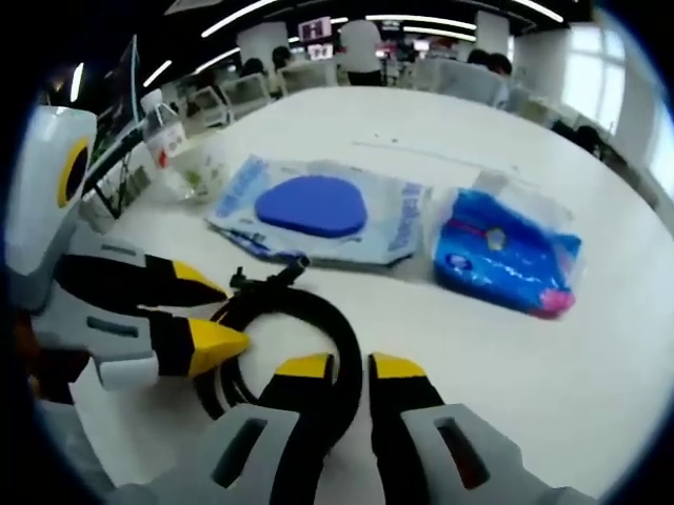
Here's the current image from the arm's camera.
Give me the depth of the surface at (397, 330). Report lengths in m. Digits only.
0.133

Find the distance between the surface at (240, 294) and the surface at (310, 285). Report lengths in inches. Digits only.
2.0

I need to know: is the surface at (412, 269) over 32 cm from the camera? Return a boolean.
False

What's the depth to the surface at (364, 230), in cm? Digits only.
17.7

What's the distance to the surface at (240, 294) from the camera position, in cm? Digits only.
14.0

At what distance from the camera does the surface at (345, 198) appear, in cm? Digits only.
19.8

